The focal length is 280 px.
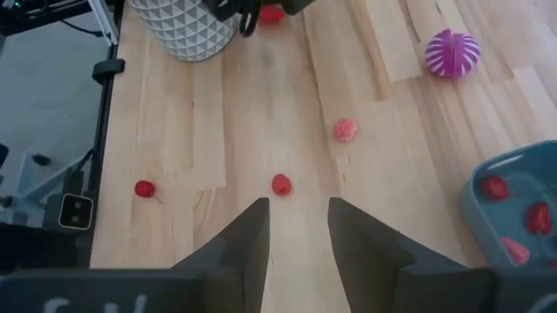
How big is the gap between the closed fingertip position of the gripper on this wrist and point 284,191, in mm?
229

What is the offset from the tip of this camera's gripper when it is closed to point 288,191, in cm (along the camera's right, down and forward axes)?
(0.4, 2.1, 23.0)

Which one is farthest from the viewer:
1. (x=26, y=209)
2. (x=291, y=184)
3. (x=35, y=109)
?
(x=35, y=109)

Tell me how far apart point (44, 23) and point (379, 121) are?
0.69m

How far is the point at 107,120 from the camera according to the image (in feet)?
1.48

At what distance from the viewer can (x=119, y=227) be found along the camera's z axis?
0.38 meters

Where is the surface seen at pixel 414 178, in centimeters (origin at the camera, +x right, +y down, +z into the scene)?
(15.8, 2.3, 32.1)

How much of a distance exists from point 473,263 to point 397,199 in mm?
93

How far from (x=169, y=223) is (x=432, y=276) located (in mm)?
364

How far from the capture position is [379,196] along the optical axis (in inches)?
12.69

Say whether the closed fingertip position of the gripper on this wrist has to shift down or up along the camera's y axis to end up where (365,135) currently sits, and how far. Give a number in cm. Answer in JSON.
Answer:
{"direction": "up", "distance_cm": 4.8}

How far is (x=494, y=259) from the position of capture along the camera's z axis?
0.840ft

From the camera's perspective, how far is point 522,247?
10.27 inches

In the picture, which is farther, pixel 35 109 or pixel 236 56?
pixel 35 109

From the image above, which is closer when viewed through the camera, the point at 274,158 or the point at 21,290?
the point at 21,290

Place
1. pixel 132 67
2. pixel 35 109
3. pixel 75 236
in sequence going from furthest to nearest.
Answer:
pixel 35 109
pixel 132 67
pixel 75 236

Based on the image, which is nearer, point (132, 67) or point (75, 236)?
point (75, 236)

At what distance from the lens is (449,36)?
32.6cm

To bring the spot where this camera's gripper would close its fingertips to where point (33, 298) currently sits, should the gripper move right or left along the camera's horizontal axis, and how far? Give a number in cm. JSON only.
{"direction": "left", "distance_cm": 4.1}

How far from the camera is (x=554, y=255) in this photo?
267mm

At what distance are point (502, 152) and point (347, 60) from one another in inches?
8.60

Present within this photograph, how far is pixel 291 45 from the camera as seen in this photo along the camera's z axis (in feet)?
1.40

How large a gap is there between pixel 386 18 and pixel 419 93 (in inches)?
5.23

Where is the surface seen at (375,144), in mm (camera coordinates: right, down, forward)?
(121, -17, 345)

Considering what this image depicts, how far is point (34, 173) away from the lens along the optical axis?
4.902ft

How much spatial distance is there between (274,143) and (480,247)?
0.834 feet

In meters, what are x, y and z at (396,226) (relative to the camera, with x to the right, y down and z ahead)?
(0.132, 0.074, 0.308)
